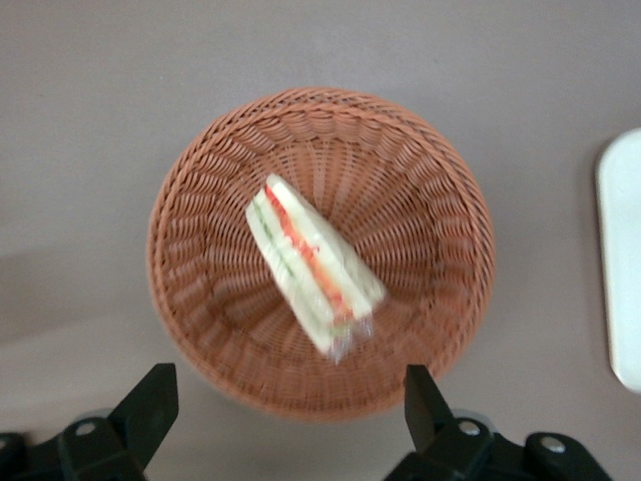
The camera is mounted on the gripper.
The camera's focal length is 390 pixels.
**What's the distance between the spot at column 592, row 162 and the spot at column 187, row 93 (cm)?**
37.5 centimetres

**What's the distance between the spot at column 373, row 305 and the spot at column 181, row 84 (cm)?**
25.7 centimetres

**What's the distance between the spot at column 194, row 157 and the spot at column 188, row 19 (cm)?**
13.1 centimetres

